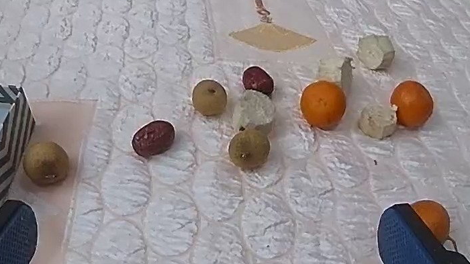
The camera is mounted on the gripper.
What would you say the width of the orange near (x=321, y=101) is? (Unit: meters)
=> 0.032 m
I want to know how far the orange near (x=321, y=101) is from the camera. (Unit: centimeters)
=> 27.1 cm
